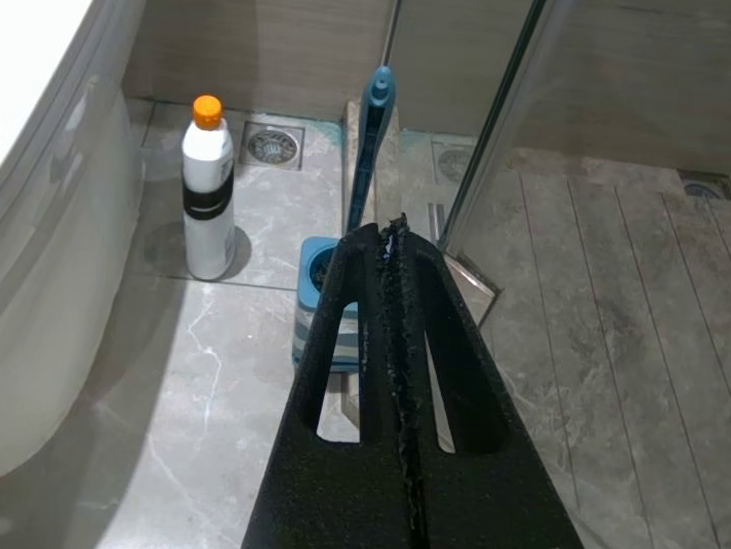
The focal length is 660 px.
Tell me how far into the scene the cleaner at (208, 191) sits, measured from the camera.
=> 77.0 centimetres
Tell me how far into the scene the spot at pixel (509, 3) sits, measured from the camera.
=> 92.9 centimetres
Tell me how far into the scene the spot at pixel (160, 423) sits, measured from the camera.
=> 77.1 centimetres
Tell me how far into the scene the spot at pixel (343, 166) sits, measured from the camera.
=> 106.5 centimetres
